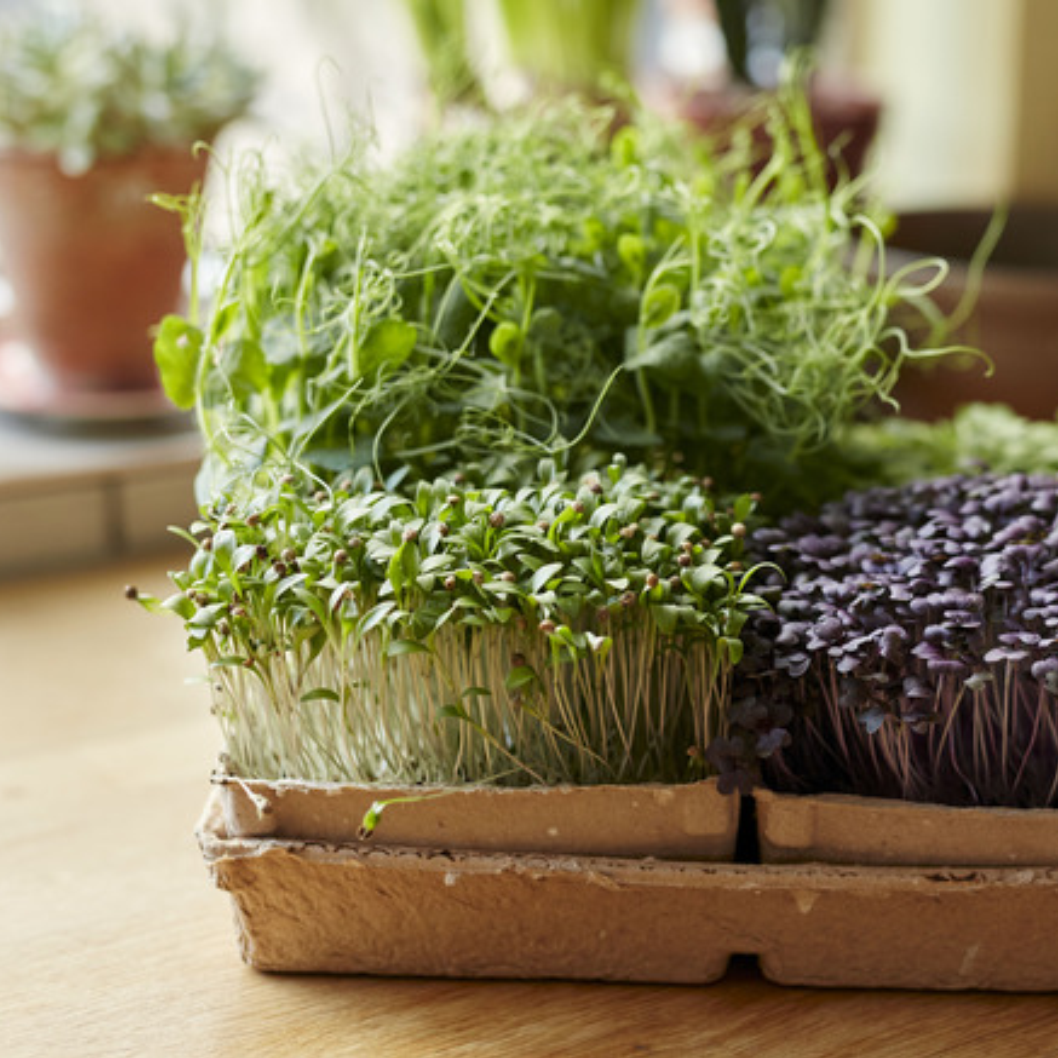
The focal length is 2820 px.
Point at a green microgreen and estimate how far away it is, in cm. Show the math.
Location: (550, 303)
Opposite edges: (165, 325), (935, 274)
Size in pixels = √((935 - 165)² + (325 - 274)²) = 772 px
Physical size ≈ 18.8 cm
Distance from the camera = focal length × physical size / size in pixels = 2820 × 18.8 / 772 = 68.7 cm
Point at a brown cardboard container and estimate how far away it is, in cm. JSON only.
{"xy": [742, 921], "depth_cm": 64.4}
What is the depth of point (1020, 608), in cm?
63.8
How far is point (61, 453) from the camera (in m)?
0.91
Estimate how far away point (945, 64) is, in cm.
112.8
